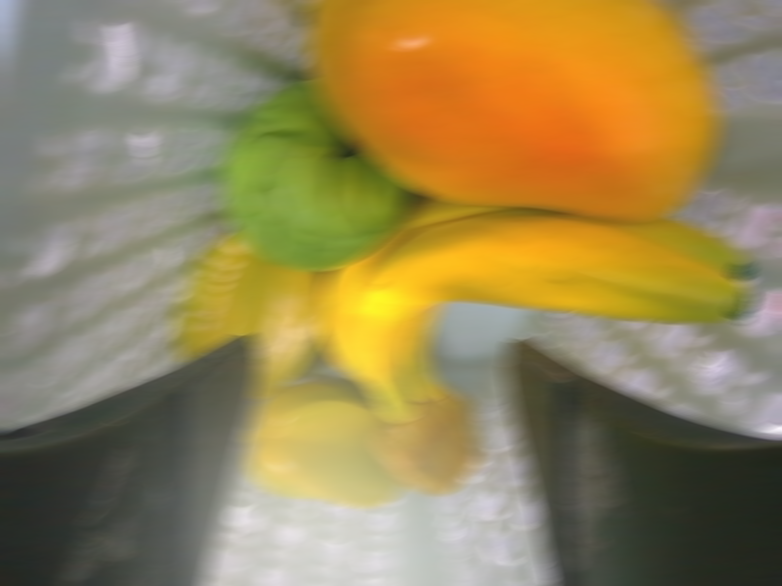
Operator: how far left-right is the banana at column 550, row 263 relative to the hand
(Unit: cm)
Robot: Best guess: 4.7 cm to the right.
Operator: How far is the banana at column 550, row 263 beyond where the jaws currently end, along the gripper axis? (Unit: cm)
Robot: 1.3 cm or so.
